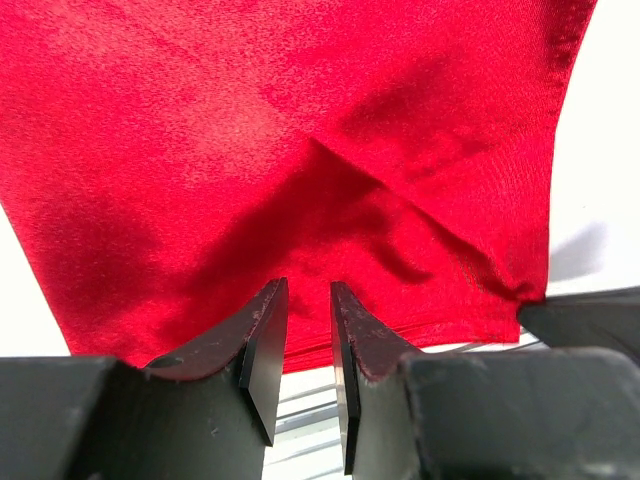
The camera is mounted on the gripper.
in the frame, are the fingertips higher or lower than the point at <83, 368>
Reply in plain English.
The fingertips are higher in the frame.
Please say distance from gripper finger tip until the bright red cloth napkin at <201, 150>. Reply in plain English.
The separation between the fingertips and the bright red cloth napkin at <201, 150> measures 72 mm.
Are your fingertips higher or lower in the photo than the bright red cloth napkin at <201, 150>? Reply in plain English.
In the photo, the fingertips appear lower than the bright red cloth napkin at <201, 150>.
